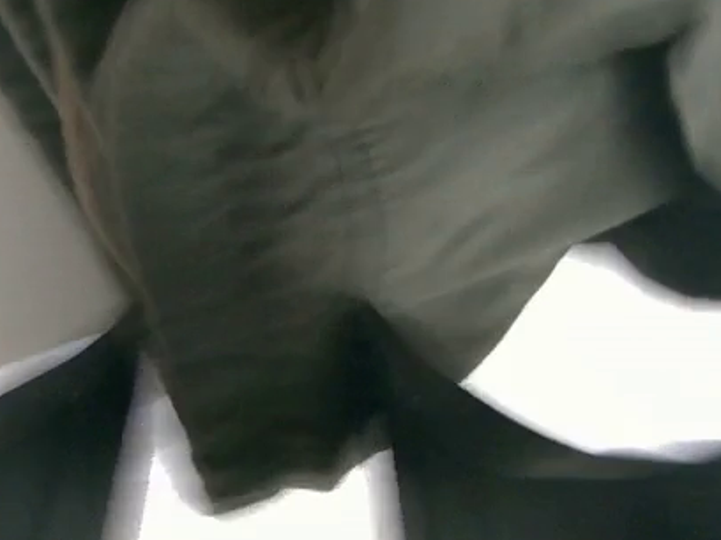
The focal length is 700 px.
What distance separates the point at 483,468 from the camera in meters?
0.064

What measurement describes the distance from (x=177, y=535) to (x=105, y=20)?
13.9cm

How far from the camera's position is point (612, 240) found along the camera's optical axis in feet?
0.774

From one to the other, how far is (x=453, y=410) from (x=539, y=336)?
159 millimetres

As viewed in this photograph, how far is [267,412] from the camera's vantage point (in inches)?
5.56

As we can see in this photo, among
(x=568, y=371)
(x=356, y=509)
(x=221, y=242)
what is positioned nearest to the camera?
(x=221, y=242)

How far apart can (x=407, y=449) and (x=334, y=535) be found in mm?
153

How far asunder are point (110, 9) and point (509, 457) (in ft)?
0.288

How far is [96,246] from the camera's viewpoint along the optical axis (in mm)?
142

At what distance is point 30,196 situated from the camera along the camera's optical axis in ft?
0.427

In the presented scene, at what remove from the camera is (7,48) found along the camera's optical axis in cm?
11.4

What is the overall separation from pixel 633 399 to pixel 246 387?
0.685ft

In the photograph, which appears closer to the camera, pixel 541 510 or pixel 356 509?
pixel 541 510

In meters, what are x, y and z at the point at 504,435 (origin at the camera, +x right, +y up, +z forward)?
(0.016, -0.018, 0.081)

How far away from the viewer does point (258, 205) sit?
12.3 centimetres

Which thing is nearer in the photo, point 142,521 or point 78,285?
point 78,285

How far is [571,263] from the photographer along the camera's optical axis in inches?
9.13

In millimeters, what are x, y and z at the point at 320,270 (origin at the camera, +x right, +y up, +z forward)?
(-8, 0, 137)

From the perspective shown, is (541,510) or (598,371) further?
(598,371)

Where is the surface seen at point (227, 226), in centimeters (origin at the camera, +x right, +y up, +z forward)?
(-2.4, 0.8, 12.2)

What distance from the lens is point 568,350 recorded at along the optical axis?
0.256m

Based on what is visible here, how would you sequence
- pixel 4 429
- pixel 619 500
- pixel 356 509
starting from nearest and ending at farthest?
pixel 619 500, pixel 4 429, pixel 356 509

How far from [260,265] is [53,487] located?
6.0cm
